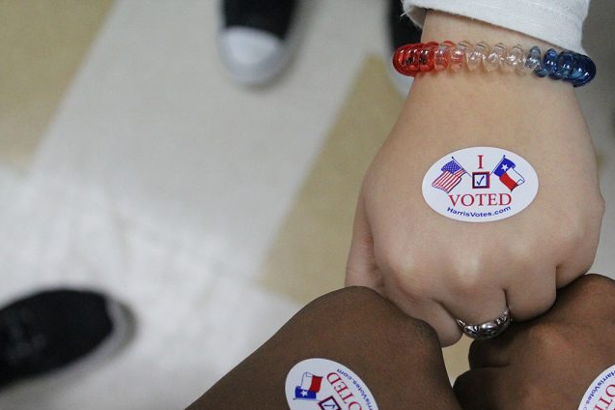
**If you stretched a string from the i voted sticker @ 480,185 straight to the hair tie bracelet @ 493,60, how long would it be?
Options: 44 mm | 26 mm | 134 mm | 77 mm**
44 mm

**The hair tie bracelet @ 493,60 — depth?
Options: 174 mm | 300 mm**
300 mm

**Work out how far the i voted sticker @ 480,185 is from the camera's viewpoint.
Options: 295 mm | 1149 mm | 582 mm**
295 mm

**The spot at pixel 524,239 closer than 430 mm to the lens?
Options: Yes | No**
Yes

